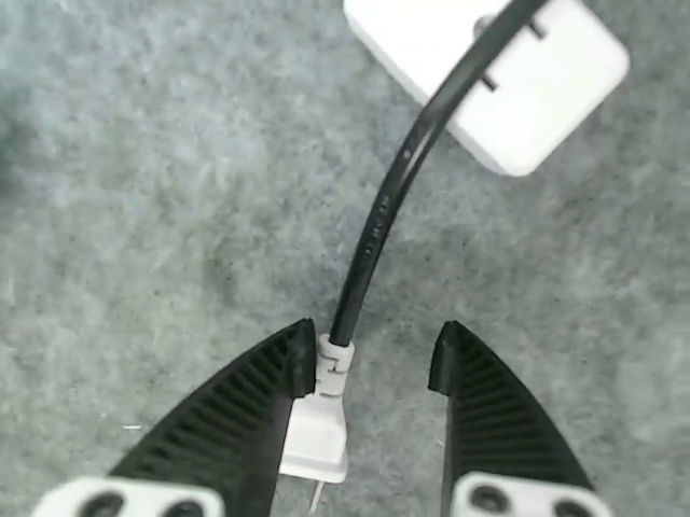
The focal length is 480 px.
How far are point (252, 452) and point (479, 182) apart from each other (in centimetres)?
8.0

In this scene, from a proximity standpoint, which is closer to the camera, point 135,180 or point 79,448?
point 135,180

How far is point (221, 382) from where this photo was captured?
101 millimetres

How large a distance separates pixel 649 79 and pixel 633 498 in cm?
12.7

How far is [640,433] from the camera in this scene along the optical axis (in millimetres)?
147

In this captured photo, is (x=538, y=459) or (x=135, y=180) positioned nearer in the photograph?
(x=538, y=459)

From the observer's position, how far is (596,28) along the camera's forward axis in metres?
0.090

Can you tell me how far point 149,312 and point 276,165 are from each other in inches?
1.97

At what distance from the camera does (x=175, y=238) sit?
0.118m

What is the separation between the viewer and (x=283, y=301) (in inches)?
4.95

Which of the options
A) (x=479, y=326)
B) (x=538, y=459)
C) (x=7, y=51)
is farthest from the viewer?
(x=479, y=326)

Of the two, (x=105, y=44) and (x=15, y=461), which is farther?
(x=15, y=461)

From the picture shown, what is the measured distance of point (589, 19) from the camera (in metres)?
0.090

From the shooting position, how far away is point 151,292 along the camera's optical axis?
12.2cm

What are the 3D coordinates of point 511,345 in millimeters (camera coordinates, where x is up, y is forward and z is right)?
(-24, 134, 43)

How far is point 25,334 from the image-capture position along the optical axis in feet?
0.406

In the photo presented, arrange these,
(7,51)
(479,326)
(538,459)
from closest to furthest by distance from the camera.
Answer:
(538,459) < (7,51) < (479,326)

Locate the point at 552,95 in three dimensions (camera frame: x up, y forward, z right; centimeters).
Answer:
(3.1, 9.2, 3.7)

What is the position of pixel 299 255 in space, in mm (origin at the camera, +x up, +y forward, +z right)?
(1, 122, -14)

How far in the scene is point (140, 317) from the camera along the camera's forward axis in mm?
124

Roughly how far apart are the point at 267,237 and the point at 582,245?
8.1cm

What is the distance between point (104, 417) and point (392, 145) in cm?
10.6

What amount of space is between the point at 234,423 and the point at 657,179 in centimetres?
11.5
